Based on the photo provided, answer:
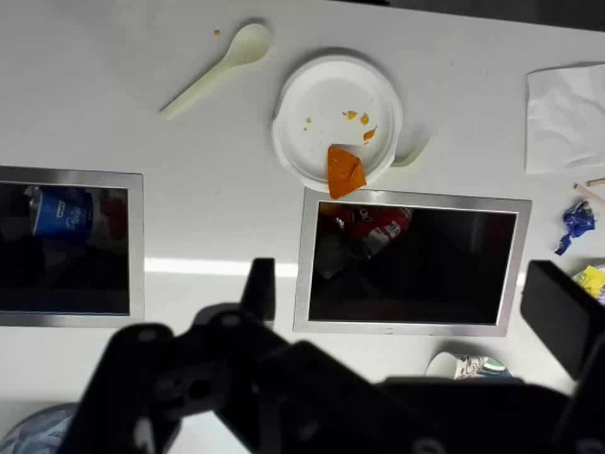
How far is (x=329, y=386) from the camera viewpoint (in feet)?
0.28

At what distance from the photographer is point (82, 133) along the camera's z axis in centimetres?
50.3

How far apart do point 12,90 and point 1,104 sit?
19 millimetres

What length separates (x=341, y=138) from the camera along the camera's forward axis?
53.2 cm

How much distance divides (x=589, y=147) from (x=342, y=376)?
23.55 inches

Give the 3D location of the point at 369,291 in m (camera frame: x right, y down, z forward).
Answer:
(0.136, 0.131, 0.932)

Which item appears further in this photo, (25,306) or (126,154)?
(25,306)

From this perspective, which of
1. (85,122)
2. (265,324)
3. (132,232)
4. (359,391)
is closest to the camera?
(359,391)

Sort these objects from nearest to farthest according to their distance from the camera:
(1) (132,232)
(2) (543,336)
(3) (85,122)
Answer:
1. (2) (543,336)
2. (3) (85,122)
3. (1) (132,232)

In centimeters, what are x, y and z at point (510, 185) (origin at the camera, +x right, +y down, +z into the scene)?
(25.6, -5.1, 56.6)

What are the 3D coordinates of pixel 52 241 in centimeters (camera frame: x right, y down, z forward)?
(-38.5, 2.2, 72.1)

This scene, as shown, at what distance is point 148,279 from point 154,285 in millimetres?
11

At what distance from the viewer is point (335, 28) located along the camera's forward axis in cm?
50.4

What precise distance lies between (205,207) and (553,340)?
1.448 ft

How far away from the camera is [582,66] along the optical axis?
0.54 meters

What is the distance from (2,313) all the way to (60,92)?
10.47 inches

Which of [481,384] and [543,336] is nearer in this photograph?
[481,384]

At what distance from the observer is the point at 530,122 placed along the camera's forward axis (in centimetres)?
54.8

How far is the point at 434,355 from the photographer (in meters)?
0.62

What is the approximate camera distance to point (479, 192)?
56.3 cm

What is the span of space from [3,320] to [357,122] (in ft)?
1.54

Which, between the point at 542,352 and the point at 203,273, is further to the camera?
the point at 542,352

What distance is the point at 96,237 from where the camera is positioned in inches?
28.64
